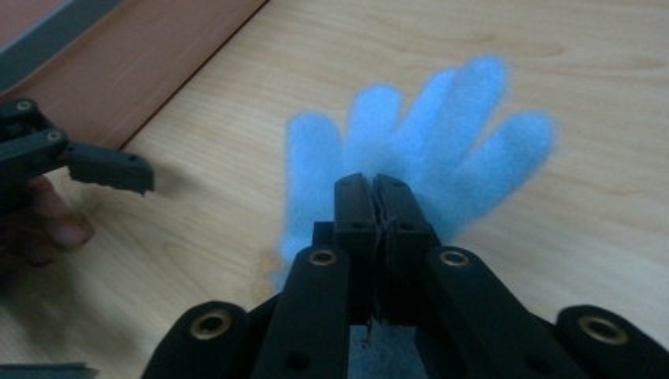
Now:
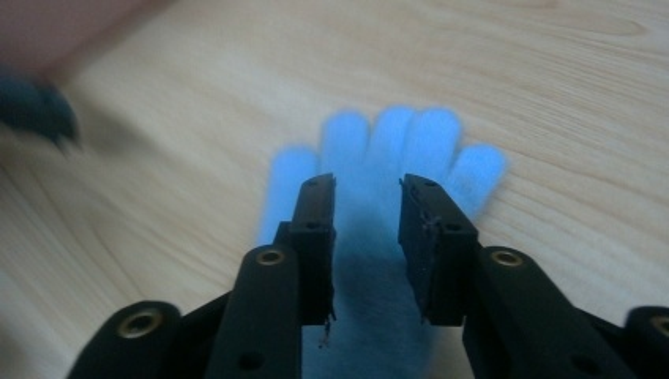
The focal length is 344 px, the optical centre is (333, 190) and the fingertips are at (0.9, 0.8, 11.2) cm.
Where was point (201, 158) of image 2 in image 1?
[236, 193]
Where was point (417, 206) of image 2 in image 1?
[379, 206]
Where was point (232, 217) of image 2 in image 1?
[265, 234]
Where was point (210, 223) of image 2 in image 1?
[249, 240]
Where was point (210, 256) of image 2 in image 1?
[253, 265]
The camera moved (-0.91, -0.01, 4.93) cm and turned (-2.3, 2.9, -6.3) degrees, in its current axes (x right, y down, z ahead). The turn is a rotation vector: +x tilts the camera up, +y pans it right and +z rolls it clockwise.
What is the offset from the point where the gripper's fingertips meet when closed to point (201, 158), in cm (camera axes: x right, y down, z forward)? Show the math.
Same point in image 1: (236, 193)
Lens distortion: small
Corrected for the turn = (236, 193) rotated by (2.3, -2.9, 6.3) degrees = (218, 167)
Parallax in x = 218 - 201 = 17 px
Pixels from centre = 218 - 333 = -115 px
Depth = (focal length * move right - pixels from centre * move ahead) / parallax = (344 * (-0.91) - (-115) * 4.93) / 17 = (-313.04 - (-566.95)) / 17 = 253.91 / 17 = 14.9 cm
Right of the camera = (x - centre x) * depth / focal length = (201 - 333) * 14.9 / 344 = -5.7 cm
Down from the camera = (y - centre y) * depth / focal length = (158 - 190) * 14.9 / 344 = -1.4 cm
Offset = (right, down, depth) - fingertips = (-5.7, -1.4, 14.9) - (0.9, 0.8, 11.2) = (-6.6, -2.2, 3.7) cm
Would closing now pinch that exact spot? no
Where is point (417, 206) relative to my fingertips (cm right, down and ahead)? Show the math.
Same point in image 1: (379, 206)
Lens distortion: small
Corrected for the turn = (379, 206) rotated by (2.3, -2.9, 6.3) degrees = (360, 196)
Parallax in x = 360 - 417 = -57 px
Pixels from centre = 360 - 333 = 27 px
Depth = (focal length * move right - pixels from centre * move ahead) / parallax = (344 * (-0.91) - 27 * 4.93) / (-57) = (-313.04 - 133.11) / (-57) = -446.15 / (-57) = 7.8 cm
Right of the camera = (x - centre x) * depth / focal length = (417 - 333) * 7.8 / 344 = 1.9 cm
Down from the camera = (y - centre y) * depth / focal length = (206 - 190) * 7.8 / 344 = 0.4 cm
Offset = (right, down, depth) - fingertips = (1.9, 0.4, 7.8) - (0.9, 0.8, 11.2) = (1.0, -0.4, -3.4) cm
Would closing now pinch that exact spot? maybe
